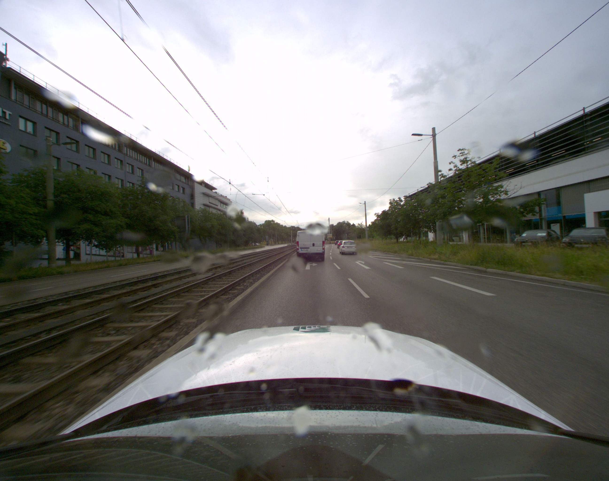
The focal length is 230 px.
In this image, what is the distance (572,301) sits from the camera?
536 cm

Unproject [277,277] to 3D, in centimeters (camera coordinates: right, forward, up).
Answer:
(-129, 939, -155)

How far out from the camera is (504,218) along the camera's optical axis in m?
13.2

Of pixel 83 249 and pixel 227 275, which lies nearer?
pixel 227 275

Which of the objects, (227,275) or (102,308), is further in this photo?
(227,275)

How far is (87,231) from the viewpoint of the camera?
75.2 feet

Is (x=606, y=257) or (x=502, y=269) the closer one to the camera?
(x=606, y=257)

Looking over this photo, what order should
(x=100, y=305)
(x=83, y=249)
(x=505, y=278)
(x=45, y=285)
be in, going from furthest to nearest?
(x=83, y=249) > (x=45, y=285) > (x=505, y=278) > (x=100, y=305)

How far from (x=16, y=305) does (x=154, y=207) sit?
85.9 ft

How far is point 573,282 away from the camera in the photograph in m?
7.02

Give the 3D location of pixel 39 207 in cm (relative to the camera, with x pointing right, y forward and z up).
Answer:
(-2028, 1718, 233)

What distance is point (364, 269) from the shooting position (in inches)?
457

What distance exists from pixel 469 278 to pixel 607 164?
2521 cm

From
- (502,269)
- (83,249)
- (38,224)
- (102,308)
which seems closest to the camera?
(102,308)

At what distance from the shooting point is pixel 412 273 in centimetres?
999

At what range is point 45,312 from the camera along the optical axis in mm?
5756

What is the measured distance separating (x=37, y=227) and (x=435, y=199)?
2888cm

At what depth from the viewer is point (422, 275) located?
31.0 feet

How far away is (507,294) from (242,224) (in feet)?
235

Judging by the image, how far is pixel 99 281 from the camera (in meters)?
11.1

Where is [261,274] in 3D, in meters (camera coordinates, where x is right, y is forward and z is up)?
(-2.06, 9.94, -1.51)

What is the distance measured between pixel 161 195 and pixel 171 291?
29989 mm

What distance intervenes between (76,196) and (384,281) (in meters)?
26.5
